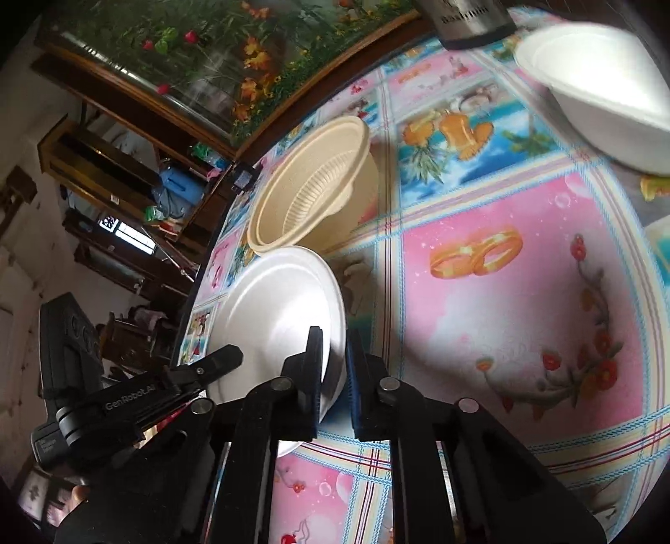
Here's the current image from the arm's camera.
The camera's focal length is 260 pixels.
the point at (513, 293) depth estimate ... 10cm
shallower of the point at (337, 266) and the point at (352, 109) ... The point at (337, 266)
closer: the point at (131, 128) or the point at (483, 263) ... The point at (483, 263)
